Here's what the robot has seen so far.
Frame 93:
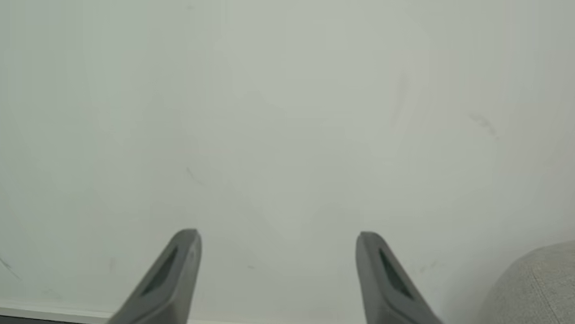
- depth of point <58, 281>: 79.4 centimeters
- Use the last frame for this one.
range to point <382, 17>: 51.6 centimeters
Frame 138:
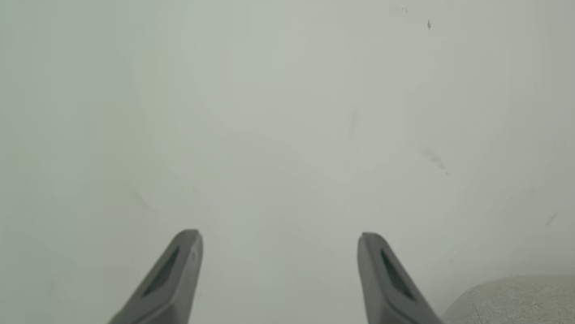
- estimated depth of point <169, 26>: 53.6 centimeters
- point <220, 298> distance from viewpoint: 64.4 centimeters
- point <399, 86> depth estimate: 51.4 centimeters
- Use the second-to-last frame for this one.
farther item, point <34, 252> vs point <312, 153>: point <34, 252>
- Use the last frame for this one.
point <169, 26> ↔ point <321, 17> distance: 19.5 centimeters
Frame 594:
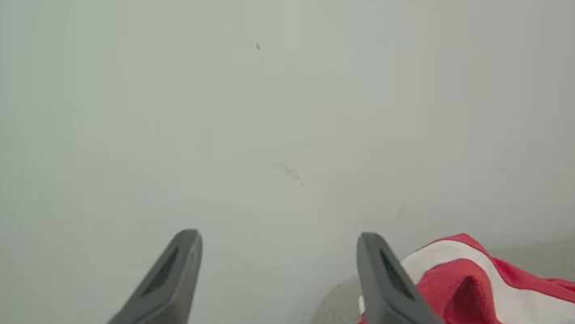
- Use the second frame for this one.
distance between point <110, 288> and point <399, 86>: 57.4 centimeters
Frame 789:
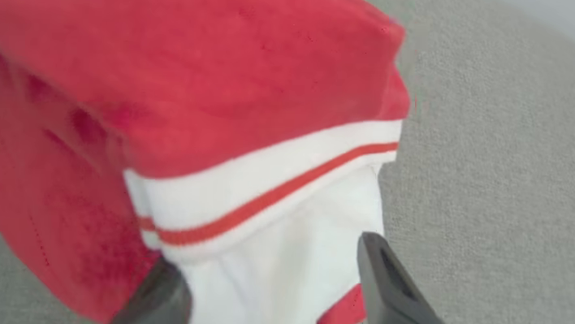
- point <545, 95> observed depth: 30.8 centimeters
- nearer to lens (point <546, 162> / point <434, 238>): point <434, 238>
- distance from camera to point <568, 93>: 32.5 centimeters
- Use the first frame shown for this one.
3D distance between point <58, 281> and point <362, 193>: 65.9 centimeters
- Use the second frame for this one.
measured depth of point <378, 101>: 52.3 centimeters
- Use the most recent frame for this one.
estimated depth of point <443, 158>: 22.7 centimeters
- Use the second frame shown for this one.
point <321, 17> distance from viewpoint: 50.7 centimeters
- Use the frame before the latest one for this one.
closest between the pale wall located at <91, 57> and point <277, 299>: the pale wall located at <91, 57>
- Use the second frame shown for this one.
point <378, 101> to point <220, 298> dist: 40.1 centimeters
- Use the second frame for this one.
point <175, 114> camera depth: 56.6 centimeters
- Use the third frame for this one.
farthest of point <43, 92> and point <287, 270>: point <287, 270>
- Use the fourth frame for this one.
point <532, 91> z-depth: 30.2 centimeters
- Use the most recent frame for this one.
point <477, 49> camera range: 30.2 centimeters
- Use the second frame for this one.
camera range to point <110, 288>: 66.9 centimeters
